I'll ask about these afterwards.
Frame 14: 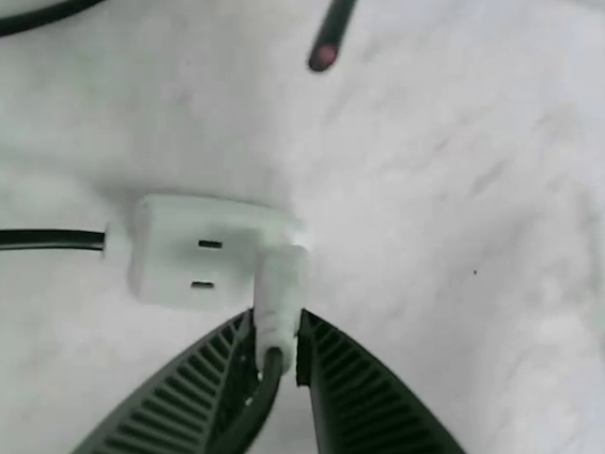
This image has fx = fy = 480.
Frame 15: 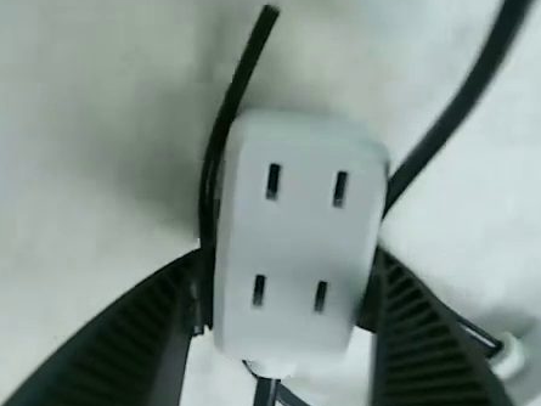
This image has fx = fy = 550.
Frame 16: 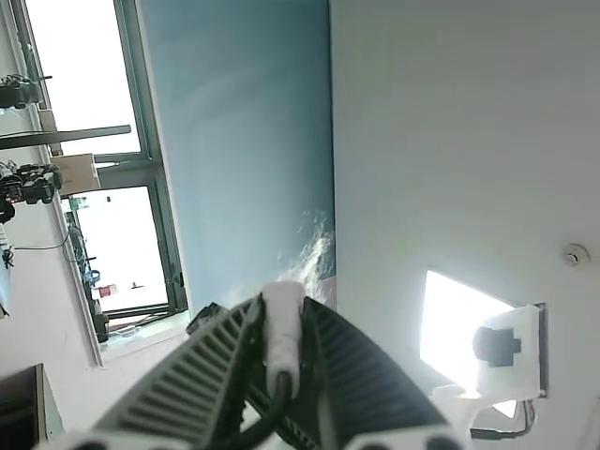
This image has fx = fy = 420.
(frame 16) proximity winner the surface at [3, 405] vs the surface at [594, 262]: surface at [594, 262]
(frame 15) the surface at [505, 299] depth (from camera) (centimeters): 14.5
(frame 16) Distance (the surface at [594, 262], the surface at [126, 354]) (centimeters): 197.6
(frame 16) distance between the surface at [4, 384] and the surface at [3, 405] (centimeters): 10.5
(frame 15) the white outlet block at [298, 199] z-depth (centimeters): 10.6
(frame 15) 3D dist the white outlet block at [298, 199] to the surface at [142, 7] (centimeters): 5.0
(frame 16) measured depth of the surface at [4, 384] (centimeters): 188.9
